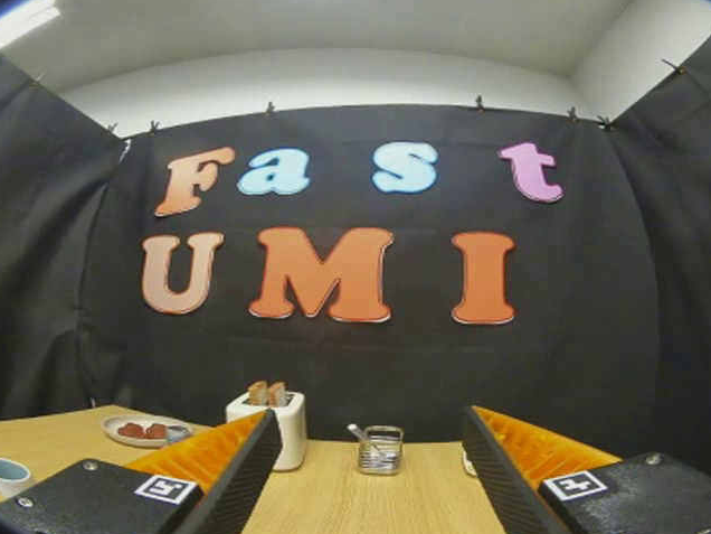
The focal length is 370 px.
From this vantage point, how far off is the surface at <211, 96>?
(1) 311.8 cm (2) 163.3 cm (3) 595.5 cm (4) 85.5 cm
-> 2
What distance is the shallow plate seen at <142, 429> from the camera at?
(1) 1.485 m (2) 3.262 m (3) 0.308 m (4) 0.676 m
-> 4
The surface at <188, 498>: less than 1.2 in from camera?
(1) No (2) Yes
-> 1
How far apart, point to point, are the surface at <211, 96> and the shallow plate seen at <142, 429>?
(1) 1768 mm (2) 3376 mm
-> 1
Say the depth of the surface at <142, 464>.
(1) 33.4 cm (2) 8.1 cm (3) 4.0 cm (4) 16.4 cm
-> 2
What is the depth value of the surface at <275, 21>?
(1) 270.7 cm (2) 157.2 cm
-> 2
